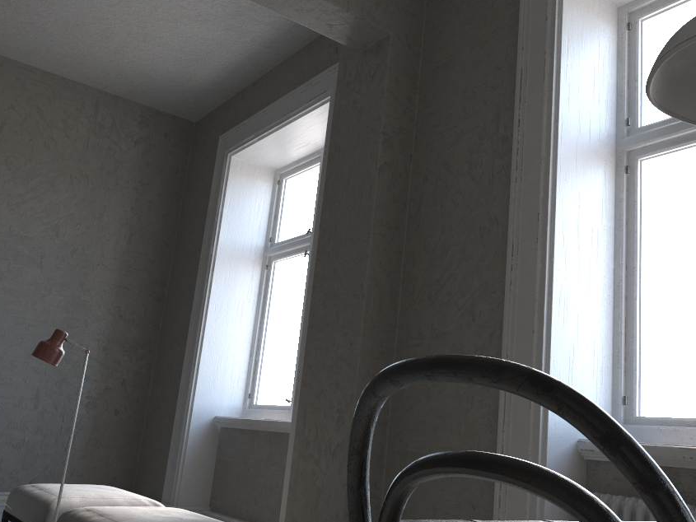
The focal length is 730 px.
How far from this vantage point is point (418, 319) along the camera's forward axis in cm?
323

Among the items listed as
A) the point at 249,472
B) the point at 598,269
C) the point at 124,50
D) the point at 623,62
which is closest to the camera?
the point at 598,269

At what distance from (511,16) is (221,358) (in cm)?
312

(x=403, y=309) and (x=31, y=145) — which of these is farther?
(x=31, y=145)

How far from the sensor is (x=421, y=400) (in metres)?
3.09

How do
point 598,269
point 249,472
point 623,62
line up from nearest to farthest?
point 598,269
point 623,62
point 249,472

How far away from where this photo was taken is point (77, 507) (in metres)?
3.44

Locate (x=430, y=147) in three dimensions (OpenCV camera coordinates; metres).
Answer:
(0.39, -0.54, 3.43)

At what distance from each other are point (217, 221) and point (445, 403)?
285 centimetres

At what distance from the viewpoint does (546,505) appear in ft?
8.01

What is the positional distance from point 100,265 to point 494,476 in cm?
544

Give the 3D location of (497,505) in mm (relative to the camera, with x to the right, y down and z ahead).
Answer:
(534, 871, 2572)

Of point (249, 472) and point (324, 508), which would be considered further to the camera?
point (249, 472)

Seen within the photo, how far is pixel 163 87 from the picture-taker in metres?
5.69

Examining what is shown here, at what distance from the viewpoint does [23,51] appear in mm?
5388

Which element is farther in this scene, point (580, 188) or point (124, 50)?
point (124, 50)

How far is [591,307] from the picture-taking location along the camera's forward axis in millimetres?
2729

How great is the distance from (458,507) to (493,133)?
5.02ft

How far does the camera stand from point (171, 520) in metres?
2.86

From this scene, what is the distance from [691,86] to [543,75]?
164 cm

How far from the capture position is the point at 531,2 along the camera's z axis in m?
3.01

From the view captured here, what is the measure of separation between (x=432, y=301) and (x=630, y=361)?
87cm

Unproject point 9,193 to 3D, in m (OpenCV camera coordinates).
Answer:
(-2.40, -0.48, 5.39)
